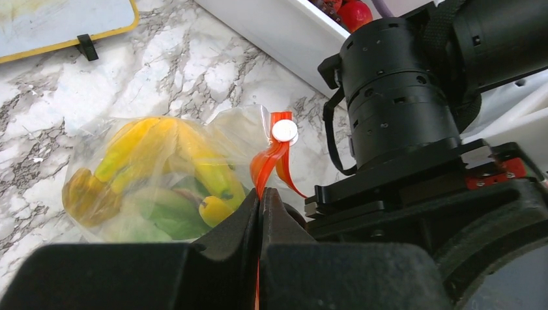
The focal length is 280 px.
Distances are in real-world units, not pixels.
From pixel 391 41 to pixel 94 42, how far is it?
1.311 feet

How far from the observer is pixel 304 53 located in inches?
17.75

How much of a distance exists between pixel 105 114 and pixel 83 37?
9.7 cm

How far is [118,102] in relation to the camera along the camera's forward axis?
0.378m

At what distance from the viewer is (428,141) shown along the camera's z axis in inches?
5.29

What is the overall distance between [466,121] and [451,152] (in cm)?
11.6

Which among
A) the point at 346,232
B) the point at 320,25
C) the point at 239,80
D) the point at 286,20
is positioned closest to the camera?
the point at 346,232

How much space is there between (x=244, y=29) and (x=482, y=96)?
14.90 inches

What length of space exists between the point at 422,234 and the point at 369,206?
0.025 m

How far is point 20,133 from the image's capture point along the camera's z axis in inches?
12.71

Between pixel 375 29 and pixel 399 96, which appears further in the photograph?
pixel 375 29

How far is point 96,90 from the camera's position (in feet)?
1.219

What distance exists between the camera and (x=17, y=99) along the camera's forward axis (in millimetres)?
333

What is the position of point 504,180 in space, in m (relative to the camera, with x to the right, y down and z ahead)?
(0.085, 0.009, 0.102)

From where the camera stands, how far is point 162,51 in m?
0.430

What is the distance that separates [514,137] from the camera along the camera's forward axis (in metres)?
0.118

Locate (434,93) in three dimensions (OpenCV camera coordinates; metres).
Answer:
(0.087, -0.033, 0.151)

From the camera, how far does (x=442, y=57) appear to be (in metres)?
0.159

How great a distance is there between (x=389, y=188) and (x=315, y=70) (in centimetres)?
38.0

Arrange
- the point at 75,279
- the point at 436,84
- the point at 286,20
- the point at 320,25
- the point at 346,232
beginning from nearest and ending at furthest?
the point at 75,279, the point at 346,232, the point at 436,84, the point at 320,25, the point at 286,20

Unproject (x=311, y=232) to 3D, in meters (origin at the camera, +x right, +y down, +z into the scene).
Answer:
(0.020, 0.042, 0.151)

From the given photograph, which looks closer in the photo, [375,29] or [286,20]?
[375,29]

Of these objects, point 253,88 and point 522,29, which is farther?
point 253,88
